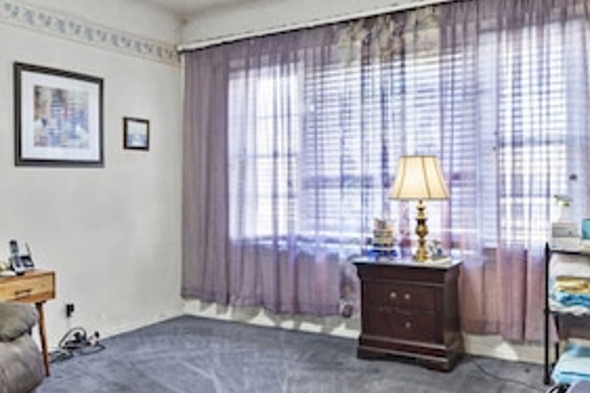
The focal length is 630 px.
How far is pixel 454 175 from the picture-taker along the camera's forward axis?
14.1ft

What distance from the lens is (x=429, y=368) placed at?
4.00m

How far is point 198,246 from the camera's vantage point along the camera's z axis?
517 centimetres

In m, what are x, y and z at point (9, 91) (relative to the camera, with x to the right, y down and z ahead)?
(-1.78, -0.66, 3.65)

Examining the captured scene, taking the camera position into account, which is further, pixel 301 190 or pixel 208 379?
pixel 301 190

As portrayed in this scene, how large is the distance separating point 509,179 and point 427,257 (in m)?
0.67

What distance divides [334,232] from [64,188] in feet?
6.40

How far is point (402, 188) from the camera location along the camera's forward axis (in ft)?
13.4

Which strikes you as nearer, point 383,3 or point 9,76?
point 9,76

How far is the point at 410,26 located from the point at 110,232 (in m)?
2.53

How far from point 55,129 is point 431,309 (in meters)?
2.64

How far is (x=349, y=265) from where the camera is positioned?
4654 mm

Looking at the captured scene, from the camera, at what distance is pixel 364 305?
4.19m

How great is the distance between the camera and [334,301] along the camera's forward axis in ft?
15.4

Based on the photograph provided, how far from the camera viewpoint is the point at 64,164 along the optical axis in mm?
4062

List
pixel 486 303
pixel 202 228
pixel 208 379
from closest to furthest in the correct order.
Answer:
1. pixel 208 379
2. pixel 486 303
3. pixel 202 228

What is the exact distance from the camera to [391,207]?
4496mm

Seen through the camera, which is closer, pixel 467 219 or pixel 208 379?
pixel 208 379

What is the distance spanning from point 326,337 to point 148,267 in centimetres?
146

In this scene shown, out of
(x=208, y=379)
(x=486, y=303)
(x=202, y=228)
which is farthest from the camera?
(x=202, y=228)

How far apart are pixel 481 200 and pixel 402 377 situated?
1.22m

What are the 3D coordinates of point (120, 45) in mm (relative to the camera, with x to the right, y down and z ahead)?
(-1324, -1150, 4591)

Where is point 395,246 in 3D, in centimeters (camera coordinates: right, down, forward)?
(62, 33, 436)
